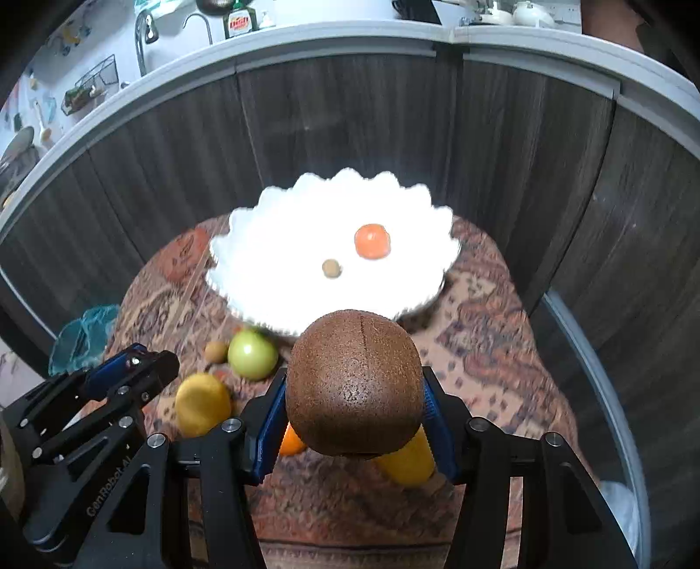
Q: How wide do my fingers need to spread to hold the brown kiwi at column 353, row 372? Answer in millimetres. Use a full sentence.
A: Width-wise, the brown kiwi at column 353, row 372 comes in at 47 mm.
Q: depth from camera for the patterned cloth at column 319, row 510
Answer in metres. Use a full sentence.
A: The patterned cloth at column 319, row 510 lies at roughly 0.166 m from the camera.
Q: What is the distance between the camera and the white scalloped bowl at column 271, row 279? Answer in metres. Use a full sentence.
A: The distance from the camera to the white scalloped bowl at column 271, row 279 is 0.324 m.
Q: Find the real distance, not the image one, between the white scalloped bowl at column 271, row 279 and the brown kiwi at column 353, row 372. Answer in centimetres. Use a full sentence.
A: The Euclidean distance from the white scalloped bowl at column 271, row 279 to the brown kiwi at column 353, row 372 measures 26.8 cm.
